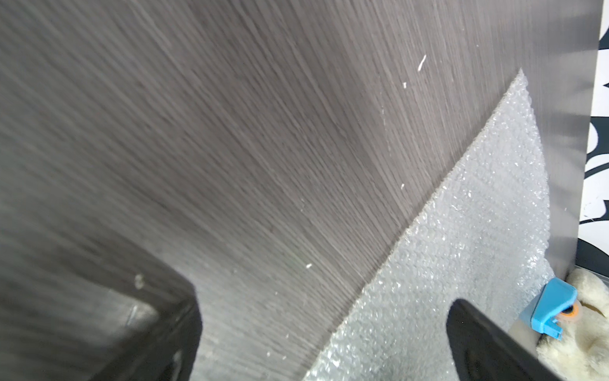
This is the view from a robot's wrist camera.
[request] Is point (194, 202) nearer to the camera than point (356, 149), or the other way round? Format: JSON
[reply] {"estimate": "point (194, 202)"}
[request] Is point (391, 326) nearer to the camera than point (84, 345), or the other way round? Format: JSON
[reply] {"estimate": "point (84, 345)"}
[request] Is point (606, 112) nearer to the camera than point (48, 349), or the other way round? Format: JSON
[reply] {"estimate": "point (48, 349)"}
